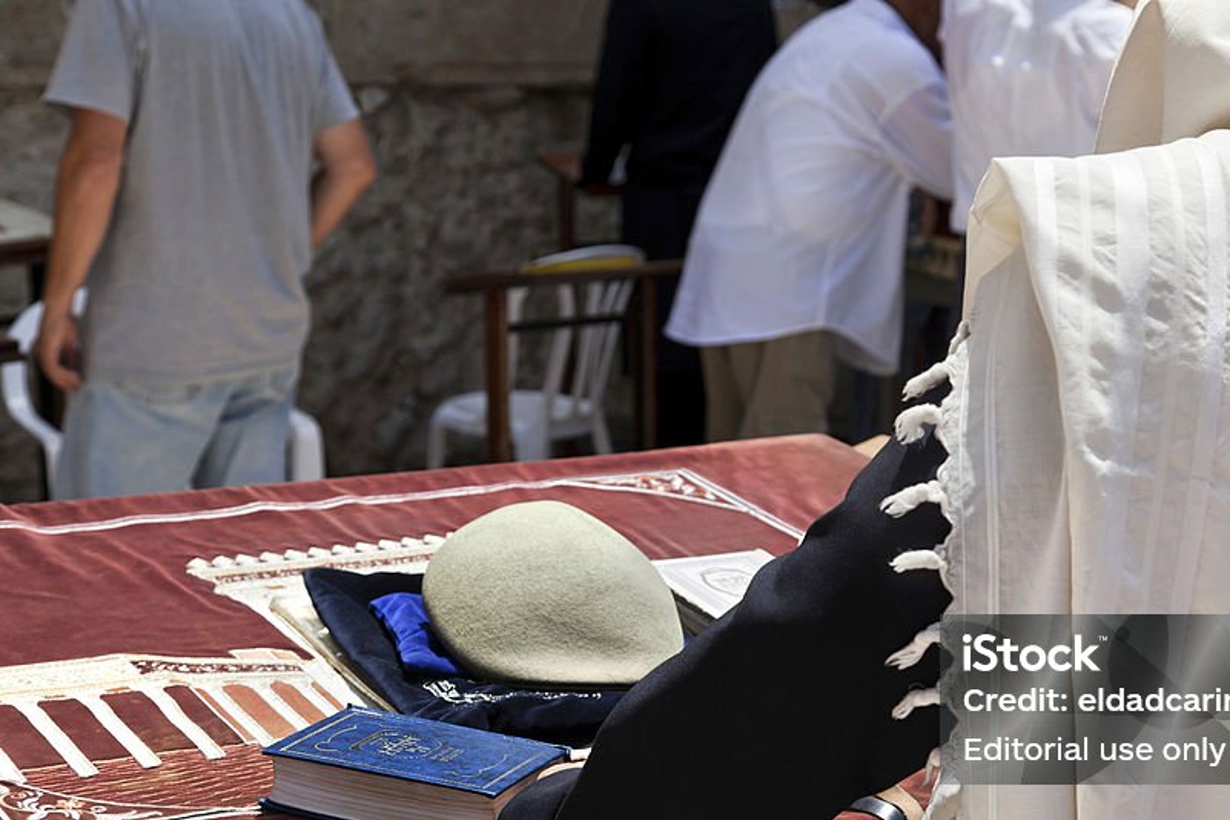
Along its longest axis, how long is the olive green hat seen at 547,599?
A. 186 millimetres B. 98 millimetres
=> A
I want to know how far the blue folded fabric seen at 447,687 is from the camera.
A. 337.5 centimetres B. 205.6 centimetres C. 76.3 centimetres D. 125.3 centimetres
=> B
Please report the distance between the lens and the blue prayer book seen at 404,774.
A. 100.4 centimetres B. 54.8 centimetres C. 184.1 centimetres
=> C
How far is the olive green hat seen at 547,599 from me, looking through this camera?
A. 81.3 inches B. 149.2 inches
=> A
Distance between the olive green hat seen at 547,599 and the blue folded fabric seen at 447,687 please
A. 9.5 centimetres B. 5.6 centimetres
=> A
